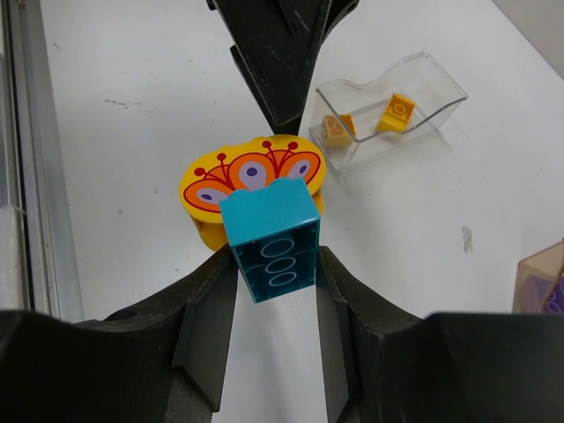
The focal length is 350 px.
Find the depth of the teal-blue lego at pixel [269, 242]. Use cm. 12.2
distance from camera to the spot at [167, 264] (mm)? 322
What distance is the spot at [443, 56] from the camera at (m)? 0.518
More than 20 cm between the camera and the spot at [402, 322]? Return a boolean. False
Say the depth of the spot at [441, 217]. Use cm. 38.8
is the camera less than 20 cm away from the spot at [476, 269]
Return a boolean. False
